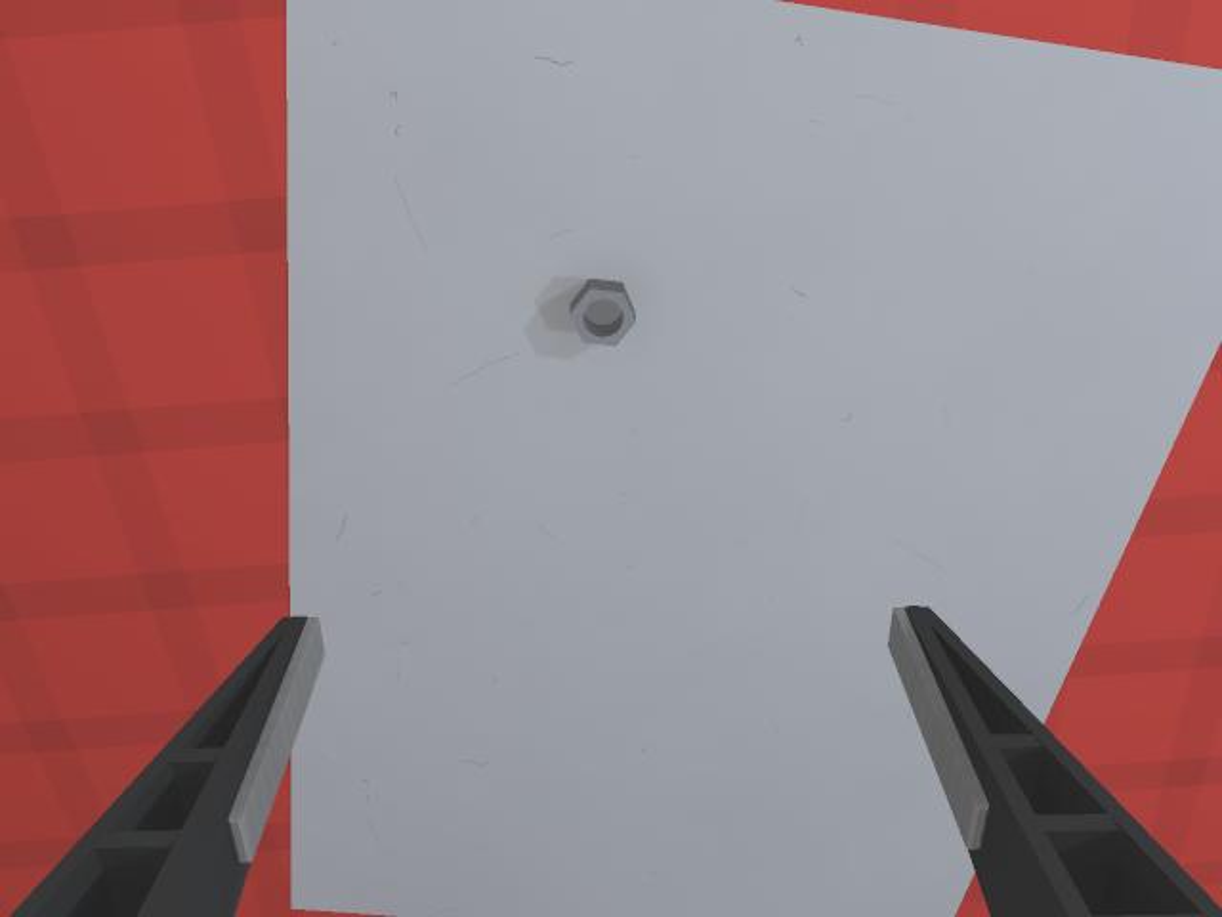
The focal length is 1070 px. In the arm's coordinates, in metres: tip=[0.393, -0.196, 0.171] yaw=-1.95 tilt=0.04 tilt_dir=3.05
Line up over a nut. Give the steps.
Nut: pixel (602, 331)
Going straight down, the gripper lands at: (594, 264)
Offset right in the picture ≈ 0.001 m
Offset up in the picture ≈ -0.014 m
Picture right, in the arm's axes = (cos(yaw), sin(yaw)) = (cos(-1.95), sin(-1.95)) = (-0.370, -0.929)
Picture up, in the arm's axes = (-sin(yaw), cos(yaw)) = (0.929, -0.370)
Move = offset right · picture right + offset up · picture up = 0.001 · (-0.370, -0.929) + (-0.014) · (0.929, -0.370) = (-0.013, 0.004) m
Target = tip + move = (0.393, -0.196) + (-0.013, 0.004) = (0.380, -0.192) m
Length of the move = √((-0.013)² + 0.004²) = 0.014 m
Lined up to begin with (within 0.02 m)? 0.014 < 0.02, so yes
